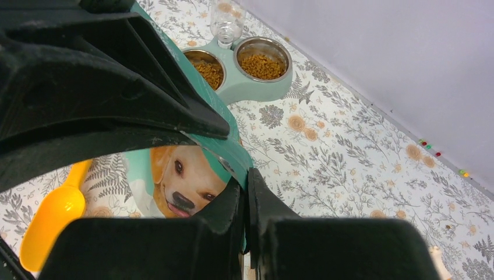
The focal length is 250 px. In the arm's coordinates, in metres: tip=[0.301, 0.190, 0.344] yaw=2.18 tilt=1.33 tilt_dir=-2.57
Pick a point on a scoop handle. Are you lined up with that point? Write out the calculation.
Scoop handle: pixel (79, 174)
Spot straight below the gripper: (219, 235)
Offset right in the picture ≈ -0.240 m
Offset up in the picture ≈ 0.086 m
Picture right, in the arm's axes = (cos(yaw), sin(yaw)) = (cos(2.18), sin(2.18)) = (-0.572, 0.820)
Picture up, in the arm's axes = (-sin(yaw), cos(yaw)) = (-0.820, -0.572)
Move = offset right * picture right + offset up * picture up = -0.240 * (-0.572, 0.820) + 0.086 * (-0.820, -0.572) = (0.067, -0.246) m
Target = tip + move = (0.301, 0.190) + (0.067, -0.246) = (0.368, -0.056) m
Length of the move = sqrt(0.067^2 + (-0.246)^2) = 0.255 m
Lined up (within 0.02 m)? 0.255 >= 0.02, so no
